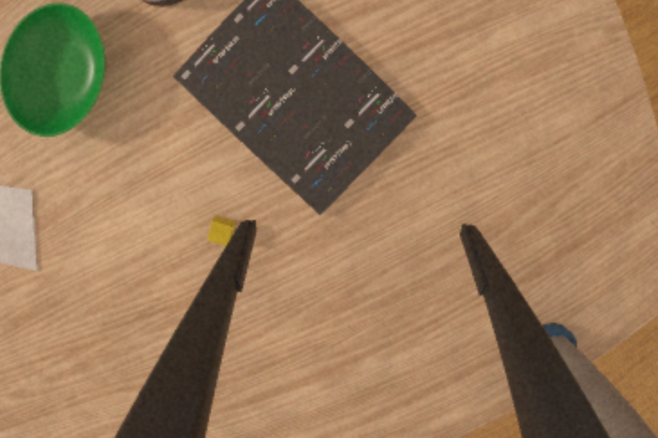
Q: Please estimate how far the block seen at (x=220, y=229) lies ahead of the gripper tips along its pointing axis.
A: 194 millimetres.
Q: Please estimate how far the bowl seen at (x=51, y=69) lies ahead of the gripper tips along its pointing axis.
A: 263 millimetres.
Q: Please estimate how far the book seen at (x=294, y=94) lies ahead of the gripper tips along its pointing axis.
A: 260 millimetres.
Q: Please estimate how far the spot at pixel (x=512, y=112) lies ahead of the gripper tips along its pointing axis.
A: 282 millimetres.
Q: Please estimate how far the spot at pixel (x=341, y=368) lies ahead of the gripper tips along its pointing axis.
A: 154 millimetres.
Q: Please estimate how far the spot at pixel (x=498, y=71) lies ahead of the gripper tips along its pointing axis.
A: 298 millimetres.
